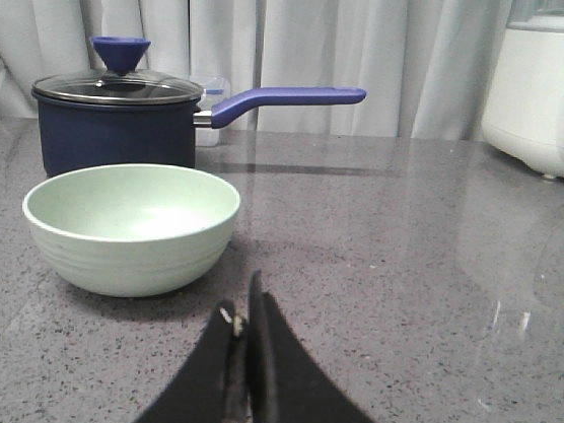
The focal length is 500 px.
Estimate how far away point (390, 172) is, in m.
0.572
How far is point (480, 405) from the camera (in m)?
0.234
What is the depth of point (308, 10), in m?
0.679
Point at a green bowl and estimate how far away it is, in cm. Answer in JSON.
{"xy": [128, 230], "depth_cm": 37.3}
